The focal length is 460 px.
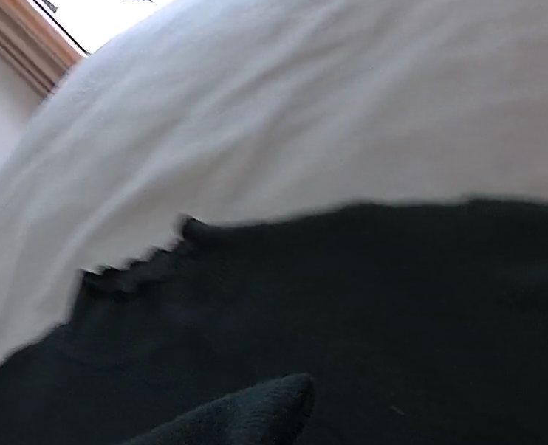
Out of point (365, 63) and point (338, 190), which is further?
point (365, 63)

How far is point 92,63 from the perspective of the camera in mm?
1046

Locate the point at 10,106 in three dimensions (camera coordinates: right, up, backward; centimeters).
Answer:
(-125.9, 65.6, -192.7)

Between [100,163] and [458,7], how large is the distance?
392 millimetres

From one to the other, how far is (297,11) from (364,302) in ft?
1.495

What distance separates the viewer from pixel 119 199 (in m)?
0.377

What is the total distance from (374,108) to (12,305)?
346 mm

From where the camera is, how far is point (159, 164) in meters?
0.382

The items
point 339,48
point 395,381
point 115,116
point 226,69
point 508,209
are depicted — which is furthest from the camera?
point 115,116

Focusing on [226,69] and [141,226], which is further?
[226,69]

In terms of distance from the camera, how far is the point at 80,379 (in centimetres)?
22.7

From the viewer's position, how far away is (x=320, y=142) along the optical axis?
0.289m

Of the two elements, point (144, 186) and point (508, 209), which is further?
point (144, 186)

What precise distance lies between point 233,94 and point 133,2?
331.2 cm

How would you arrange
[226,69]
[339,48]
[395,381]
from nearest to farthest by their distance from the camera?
1. [395,381]
2. [339,48]
3. [226,69]

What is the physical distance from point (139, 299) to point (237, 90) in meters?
0.244

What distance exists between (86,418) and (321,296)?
0.139 m

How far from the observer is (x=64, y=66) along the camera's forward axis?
2.045m

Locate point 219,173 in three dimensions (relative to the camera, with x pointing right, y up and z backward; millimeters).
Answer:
(-38, 35, -320)

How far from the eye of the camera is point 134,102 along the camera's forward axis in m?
0.567

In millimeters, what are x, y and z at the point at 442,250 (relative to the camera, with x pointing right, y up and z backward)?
(69, -9, -176)

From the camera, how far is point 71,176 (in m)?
0.499

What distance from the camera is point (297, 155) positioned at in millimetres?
290
